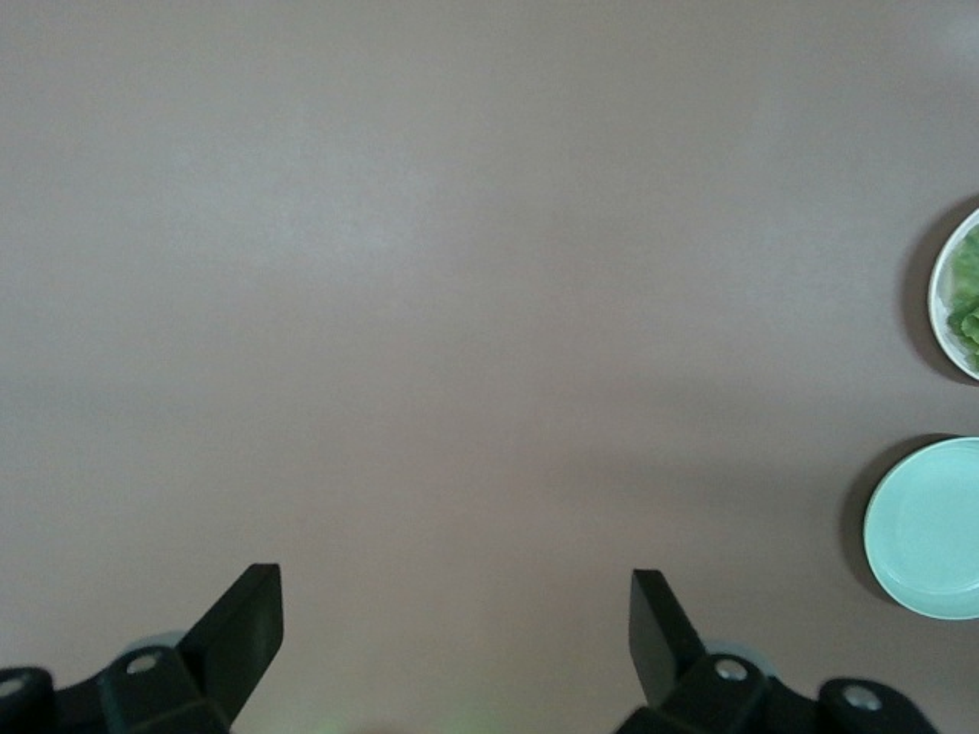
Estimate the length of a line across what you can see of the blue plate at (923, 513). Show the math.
True span ≈ 17.6 cm
Opposite edges: (921, 450), (921, 613)
Span in pixels = 613 - 450 = 163 px
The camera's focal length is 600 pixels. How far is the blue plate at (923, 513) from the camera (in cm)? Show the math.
Depth = focal length * true span / span in pixels = 600 * 17.6 / 163 = 64.8 cm
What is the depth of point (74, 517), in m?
0.660
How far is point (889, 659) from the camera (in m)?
0.653
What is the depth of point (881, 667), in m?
0.654
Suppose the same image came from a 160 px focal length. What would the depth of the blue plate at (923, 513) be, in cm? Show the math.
Depth = focal length * true span / span in pixels = 160 * 17.6 / 163 = 17.3 cm
